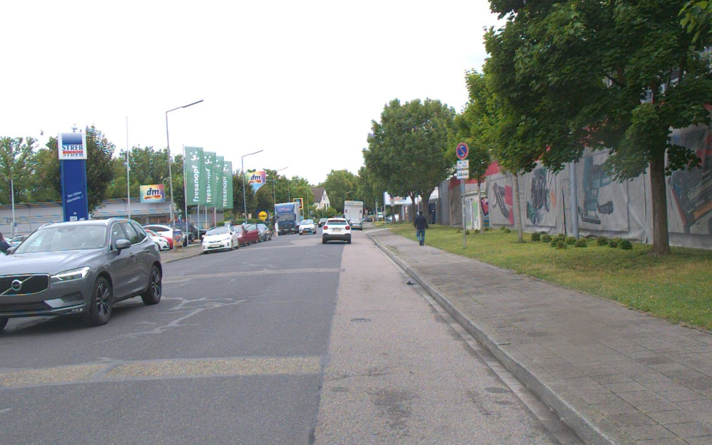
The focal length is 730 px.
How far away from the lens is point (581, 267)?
52.6 ft

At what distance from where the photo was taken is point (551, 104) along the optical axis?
607 inches

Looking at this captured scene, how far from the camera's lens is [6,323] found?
38.0 ft

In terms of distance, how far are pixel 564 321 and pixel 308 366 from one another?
3.61 meters

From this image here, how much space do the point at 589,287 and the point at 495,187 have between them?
32.8 m

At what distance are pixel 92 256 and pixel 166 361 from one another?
13.8ft

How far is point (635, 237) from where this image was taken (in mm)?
23045

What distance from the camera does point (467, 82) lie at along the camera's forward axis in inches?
1120

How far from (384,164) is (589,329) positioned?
50.5 metres

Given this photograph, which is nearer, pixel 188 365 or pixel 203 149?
pixel 188 365

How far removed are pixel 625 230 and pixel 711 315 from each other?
16.0m

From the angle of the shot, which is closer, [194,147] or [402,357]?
[402,357]

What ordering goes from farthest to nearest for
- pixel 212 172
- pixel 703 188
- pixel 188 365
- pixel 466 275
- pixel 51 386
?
pixel 212 172 → pixel 703 188 → pixel 466 275 → pixel 188 365 → pixel 51 386

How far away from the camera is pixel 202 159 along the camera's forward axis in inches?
2080

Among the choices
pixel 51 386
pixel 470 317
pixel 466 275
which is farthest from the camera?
pixel 466 275

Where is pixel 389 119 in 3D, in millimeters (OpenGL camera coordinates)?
(2798, 8188, -61217)

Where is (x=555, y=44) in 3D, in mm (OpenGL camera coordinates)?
(3988, 3376, -14557)

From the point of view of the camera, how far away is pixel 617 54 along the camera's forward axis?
644 inches

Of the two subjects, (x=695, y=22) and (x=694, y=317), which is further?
(x=694, y=317)

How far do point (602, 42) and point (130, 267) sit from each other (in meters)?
9.75

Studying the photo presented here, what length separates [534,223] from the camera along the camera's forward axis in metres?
36.0

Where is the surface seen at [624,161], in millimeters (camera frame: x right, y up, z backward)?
(5164, 1121, -14066)

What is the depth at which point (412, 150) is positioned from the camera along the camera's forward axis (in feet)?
188
